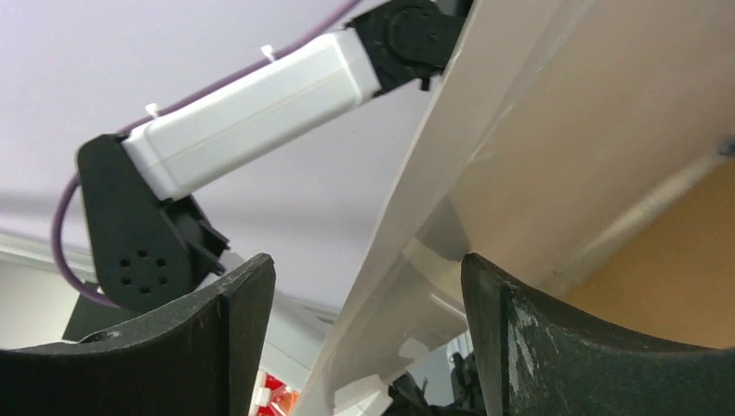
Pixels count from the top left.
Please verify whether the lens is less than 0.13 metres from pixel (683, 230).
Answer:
no
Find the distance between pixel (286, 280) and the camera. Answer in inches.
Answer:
Approximately 28.1 inches.
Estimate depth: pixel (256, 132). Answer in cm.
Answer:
The camera is 28.7 centimetres from pixel (256, 132).
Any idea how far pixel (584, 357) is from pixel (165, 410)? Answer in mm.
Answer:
approx 73 millimetres
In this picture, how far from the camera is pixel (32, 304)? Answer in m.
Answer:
Estimated at 1.792 metres.
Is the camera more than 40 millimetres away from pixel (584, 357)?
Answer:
yes
